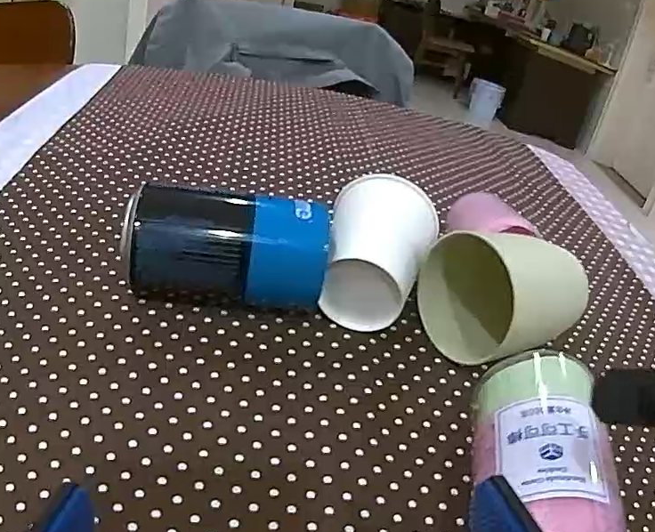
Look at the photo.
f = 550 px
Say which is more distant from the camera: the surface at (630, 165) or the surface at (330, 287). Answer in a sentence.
Of the surface at (630, 165) and the surface at (330, 287), the one farther from the camera is the surface at (630, 165).
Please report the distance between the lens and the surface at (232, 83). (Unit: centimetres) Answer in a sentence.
The surface at (232, 83) sits 71.7 cm from the camera.
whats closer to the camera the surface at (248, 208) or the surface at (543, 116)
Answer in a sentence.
Between the surface at (248, 208) and the surface at (543, 116), the one more in the foreground is the surface at (248, 208).
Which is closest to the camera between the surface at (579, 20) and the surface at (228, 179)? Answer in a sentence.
The surface at (579, 20) and the surface at (228, 179) differ in depth, and the closer of them is the surface at (228, 179).
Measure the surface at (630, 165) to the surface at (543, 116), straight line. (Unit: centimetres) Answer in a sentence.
Measured point to point, the surface at (630, 165) and the surface at (543, 116) are 76.9 cm apart.
